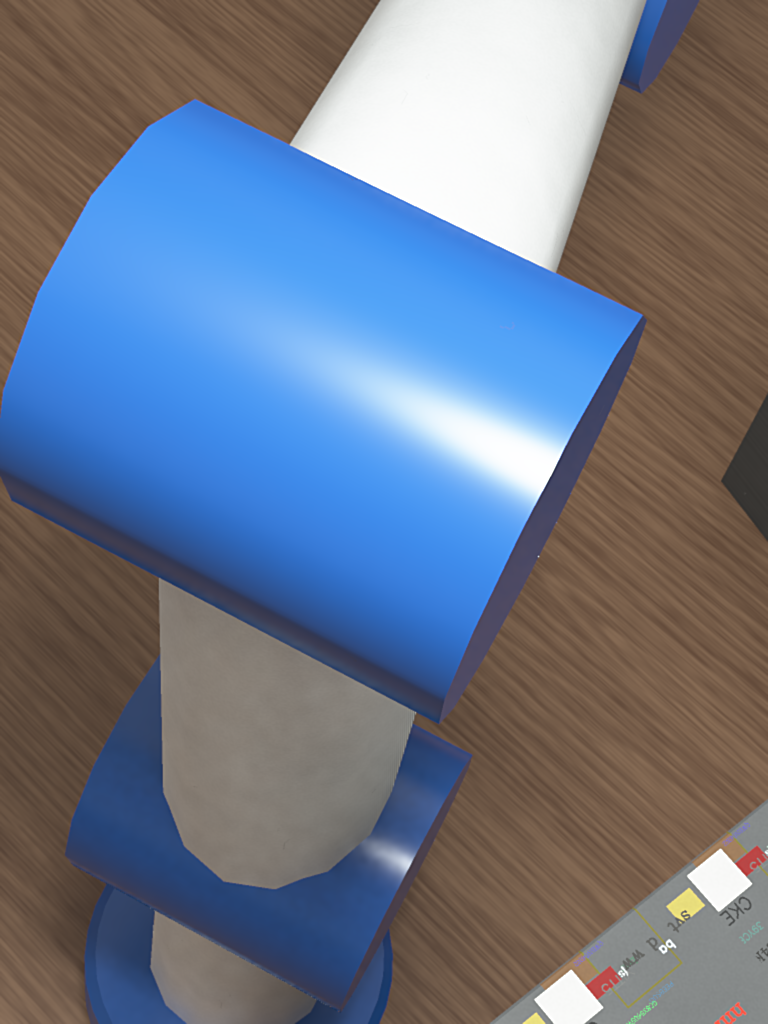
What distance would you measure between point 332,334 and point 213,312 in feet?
0.071

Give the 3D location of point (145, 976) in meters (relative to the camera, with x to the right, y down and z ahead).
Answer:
(-0.089, 0.172, 0.699)

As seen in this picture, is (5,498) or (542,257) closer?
(542,257)

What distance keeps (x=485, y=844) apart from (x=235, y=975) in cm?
18.1

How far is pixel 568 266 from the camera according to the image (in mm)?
953

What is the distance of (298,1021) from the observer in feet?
2.291

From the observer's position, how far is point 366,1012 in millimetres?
704

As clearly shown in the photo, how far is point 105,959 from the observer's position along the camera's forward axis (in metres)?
0.701

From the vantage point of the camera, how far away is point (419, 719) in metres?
0.809

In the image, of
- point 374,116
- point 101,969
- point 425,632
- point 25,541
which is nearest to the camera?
point 425,632

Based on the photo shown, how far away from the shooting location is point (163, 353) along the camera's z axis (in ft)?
1.090

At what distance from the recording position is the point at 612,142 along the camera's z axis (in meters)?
1.002

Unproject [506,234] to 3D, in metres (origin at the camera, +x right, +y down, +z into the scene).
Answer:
(0.025, -0.057, 0.390)

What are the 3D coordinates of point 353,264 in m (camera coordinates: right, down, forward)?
(-0.005, -0.044, 0.337)

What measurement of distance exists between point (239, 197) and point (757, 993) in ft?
0.825

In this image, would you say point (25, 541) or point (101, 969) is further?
point (25, 541)

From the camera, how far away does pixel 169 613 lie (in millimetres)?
427

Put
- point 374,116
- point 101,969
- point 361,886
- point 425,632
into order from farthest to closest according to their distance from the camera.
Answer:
1. point 101,969
2. point 361,886
3. point 374,116
4. point 425,632

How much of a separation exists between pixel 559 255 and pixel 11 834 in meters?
0.420

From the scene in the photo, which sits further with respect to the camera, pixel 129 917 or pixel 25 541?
pixel 25 541

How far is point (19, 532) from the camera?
83.0 cm

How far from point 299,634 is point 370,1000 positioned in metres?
0.386

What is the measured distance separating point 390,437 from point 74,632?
1.653 feet
